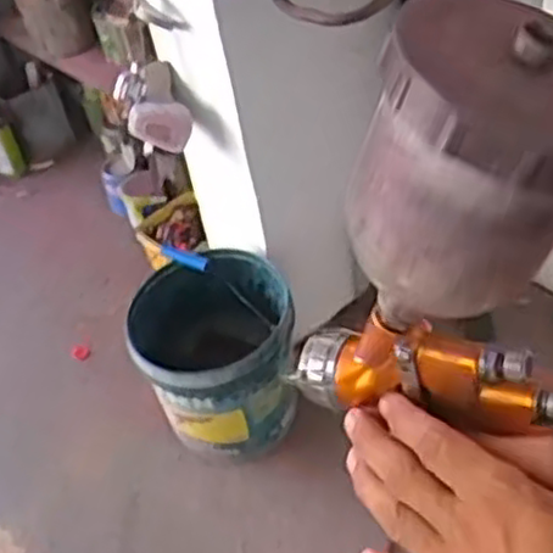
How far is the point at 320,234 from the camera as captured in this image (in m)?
1.64

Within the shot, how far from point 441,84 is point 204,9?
111.1 centimetres

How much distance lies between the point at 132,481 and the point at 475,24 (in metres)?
1.48

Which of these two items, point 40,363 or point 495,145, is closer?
point 495,145

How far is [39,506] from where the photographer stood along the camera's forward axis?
5.621ft

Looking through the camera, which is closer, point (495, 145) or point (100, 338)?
point (495, 145)

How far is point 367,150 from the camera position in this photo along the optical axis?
336 mm

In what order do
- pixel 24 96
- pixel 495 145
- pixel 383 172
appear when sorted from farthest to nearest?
pixel 24 96, pixel 383 172, pixel 495 145

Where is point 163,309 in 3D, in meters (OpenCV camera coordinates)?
(-0.222, 0.063, 1.679)

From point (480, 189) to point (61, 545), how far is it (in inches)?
60.63

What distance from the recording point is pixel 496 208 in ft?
0.95

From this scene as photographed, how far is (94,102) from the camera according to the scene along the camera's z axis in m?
2.39

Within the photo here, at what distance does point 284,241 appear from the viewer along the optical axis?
64.85 inches

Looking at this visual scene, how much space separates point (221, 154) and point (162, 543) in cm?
72.6

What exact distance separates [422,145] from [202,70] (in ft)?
3.96

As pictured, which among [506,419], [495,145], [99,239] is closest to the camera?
[495,145]

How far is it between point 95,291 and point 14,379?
29.1 centimetres

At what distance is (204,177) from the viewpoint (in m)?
1.70

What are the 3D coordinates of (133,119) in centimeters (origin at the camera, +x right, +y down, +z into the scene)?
(-26.1, -28.8, 151.2)

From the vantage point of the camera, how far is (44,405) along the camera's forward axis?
1896 millimetres

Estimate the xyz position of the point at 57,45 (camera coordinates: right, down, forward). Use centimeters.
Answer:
(-57.3, -60.7, 215.6)

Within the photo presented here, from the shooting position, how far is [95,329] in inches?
79.52

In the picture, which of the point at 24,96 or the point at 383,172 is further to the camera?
the point at 24,96
